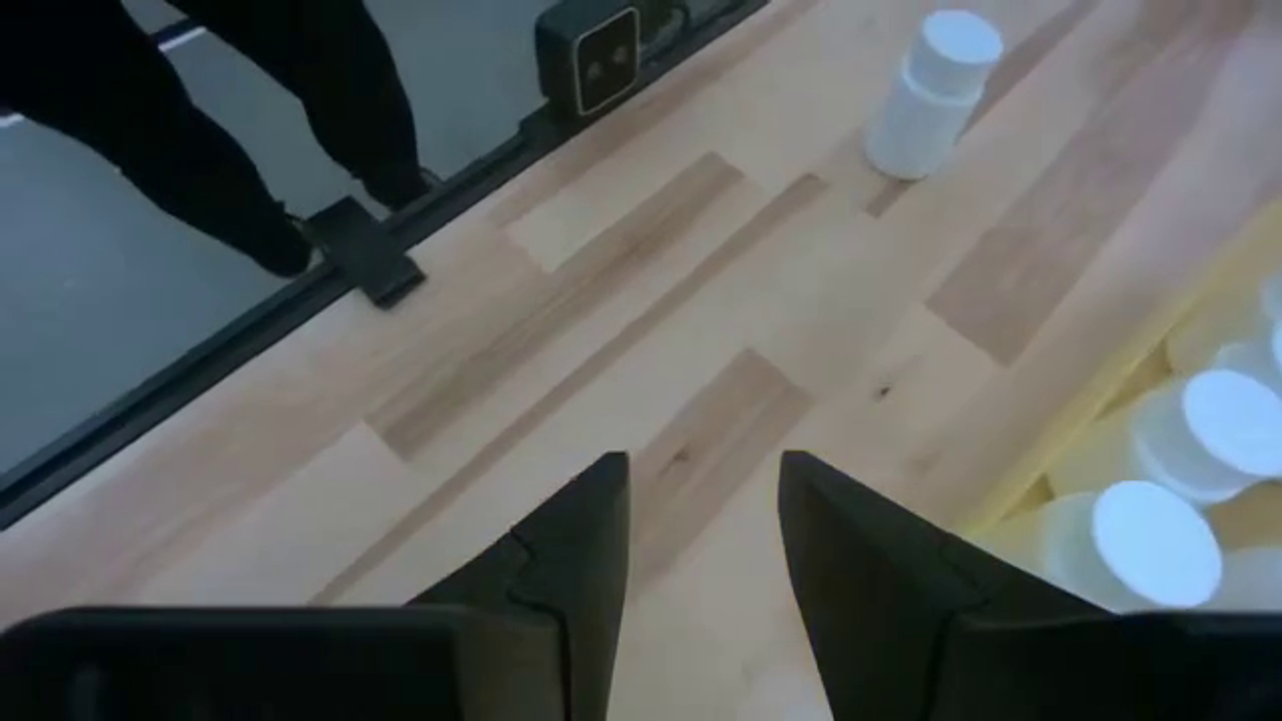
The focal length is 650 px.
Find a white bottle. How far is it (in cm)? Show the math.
Position in the image: (918, 123)
Opposite edges: (899, 77), (969, 114)
Size in the image = √((969 − 899)² + (114 − 77)²) = 79 px
Real size ≈ 3.7 cm
Distance = focal length × real size / size in the image = 650 × 3.7 / 79 = 30.4 cm
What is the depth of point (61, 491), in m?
0.240
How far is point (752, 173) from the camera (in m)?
0.328
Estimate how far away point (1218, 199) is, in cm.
33.9
